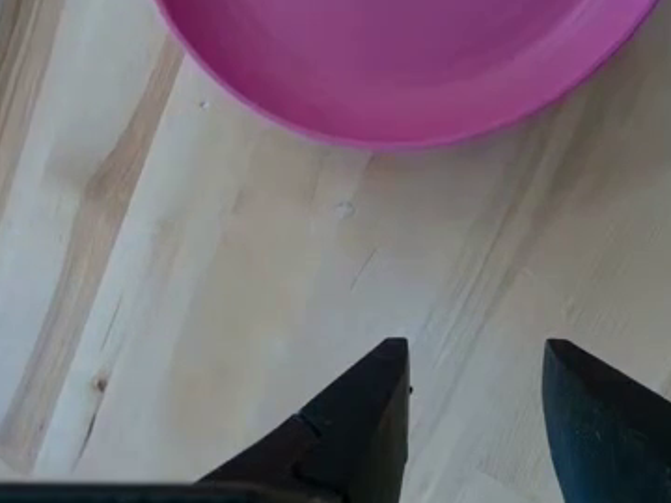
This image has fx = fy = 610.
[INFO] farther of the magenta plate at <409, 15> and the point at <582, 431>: The magenta plate at <409, 15>
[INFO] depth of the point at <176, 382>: 0.276 metres
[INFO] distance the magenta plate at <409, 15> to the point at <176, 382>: 0.181 metres
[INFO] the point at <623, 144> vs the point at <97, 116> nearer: The point at <623, 144>
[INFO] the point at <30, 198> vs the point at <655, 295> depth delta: 0.090 metres
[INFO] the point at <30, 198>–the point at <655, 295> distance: 0.266 metres
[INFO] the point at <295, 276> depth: 0.250 metres
